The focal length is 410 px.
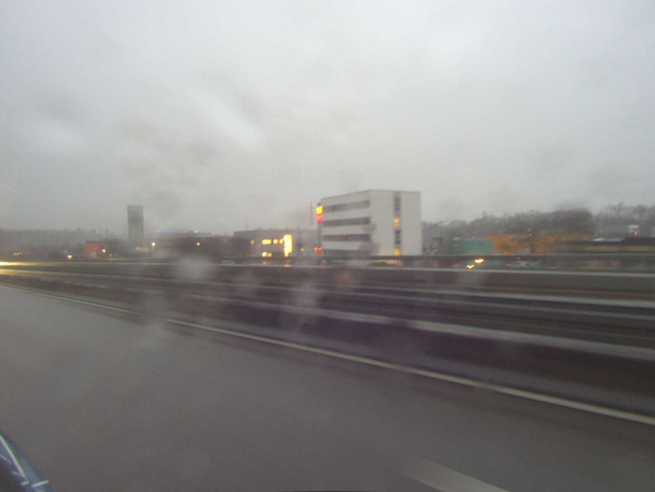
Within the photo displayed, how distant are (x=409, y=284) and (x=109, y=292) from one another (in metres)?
12.2

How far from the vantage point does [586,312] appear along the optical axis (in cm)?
458

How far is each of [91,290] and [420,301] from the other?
14882 millimetres

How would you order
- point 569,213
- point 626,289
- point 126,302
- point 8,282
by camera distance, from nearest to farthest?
point 626,289 < point 126,302 < point 8,282 < point 569,213

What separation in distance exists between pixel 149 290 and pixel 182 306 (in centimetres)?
182

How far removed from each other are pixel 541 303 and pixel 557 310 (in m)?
0.71

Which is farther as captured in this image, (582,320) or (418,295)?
(418,295)

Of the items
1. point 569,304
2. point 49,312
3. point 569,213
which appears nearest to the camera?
point 569,304

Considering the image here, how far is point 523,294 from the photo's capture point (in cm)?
529

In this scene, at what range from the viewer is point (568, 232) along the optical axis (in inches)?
1806

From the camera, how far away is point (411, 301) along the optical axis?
5965 mm

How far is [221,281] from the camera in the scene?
10.6 metres

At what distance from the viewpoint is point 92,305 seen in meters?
12.3

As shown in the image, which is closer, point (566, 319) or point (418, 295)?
point (566, 319)

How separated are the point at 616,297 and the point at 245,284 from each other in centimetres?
757

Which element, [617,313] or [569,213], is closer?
[617,313]

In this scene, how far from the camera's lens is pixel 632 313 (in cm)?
471

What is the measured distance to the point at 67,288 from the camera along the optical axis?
55.7ft

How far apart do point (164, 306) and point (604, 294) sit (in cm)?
940

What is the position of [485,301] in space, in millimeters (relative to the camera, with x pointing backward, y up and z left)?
(-6004, -802, -2330)

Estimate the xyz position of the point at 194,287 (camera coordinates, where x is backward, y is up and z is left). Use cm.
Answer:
(-998, -97, 323)

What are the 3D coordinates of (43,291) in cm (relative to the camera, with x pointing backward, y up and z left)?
(-1708, -182, 1182)

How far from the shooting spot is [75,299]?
45.8 feet
